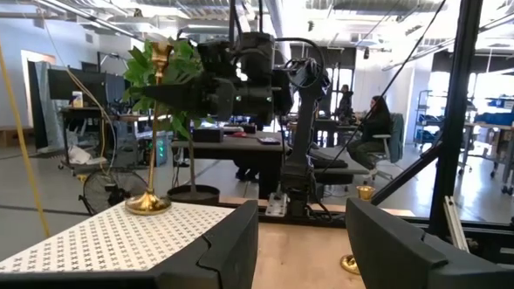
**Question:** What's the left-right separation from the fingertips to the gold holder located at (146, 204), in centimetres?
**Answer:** 20.0 cm left

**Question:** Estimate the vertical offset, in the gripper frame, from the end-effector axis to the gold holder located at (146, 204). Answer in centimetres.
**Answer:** 15.0 cm down

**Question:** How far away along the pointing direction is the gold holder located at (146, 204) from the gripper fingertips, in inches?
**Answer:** 10.7 in

